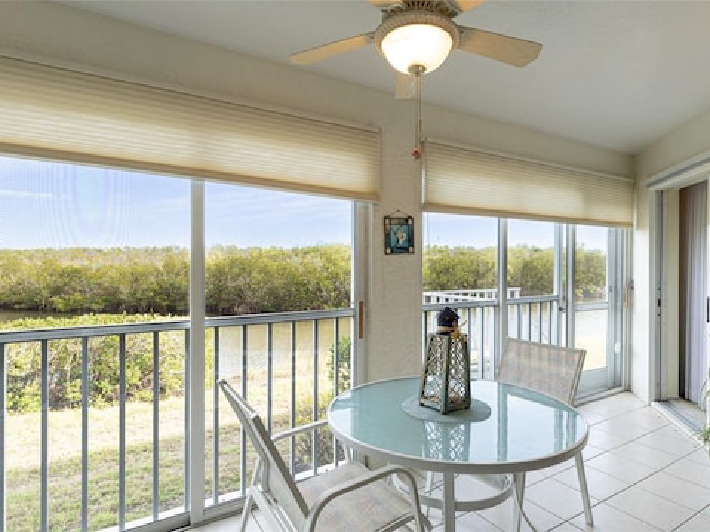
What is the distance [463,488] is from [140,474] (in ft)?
5.67

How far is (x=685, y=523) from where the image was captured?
6.61 ft

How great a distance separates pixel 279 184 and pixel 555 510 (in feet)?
7.53

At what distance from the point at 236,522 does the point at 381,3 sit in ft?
8.02

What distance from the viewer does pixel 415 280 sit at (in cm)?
274

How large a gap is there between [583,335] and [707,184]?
1629 millimetres

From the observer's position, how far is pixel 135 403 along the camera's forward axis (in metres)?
2.18

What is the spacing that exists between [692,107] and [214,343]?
3.57m

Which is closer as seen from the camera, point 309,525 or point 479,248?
point 309,525

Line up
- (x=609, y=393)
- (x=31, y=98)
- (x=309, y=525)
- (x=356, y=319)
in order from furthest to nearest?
(x=609, y=393) > (x=356, y=319) > (x=31, y=98) > (x=309, y=525)

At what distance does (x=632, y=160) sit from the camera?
389 centimetres

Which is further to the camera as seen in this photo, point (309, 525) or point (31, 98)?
point (31, 98)

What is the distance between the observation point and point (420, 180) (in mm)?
2744

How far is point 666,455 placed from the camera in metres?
2.73

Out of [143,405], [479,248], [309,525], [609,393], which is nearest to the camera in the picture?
[309,525]

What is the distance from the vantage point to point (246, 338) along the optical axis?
2384 mm

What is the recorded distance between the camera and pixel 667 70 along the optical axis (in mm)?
2374

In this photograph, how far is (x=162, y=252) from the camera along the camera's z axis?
213 cm

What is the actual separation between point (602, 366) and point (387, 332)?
2.67m

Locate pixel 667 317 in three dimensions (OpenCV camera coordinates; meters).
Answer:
(2.87, 0.48, 3.65)

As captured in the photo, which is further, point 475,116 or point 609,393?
point 609,393

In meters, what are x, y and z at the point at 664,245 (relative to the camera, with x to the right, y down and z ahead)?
(2.85, -0.19, 3.65)

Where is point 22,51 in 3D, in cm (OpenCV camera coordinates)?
(-133, -86, 177)
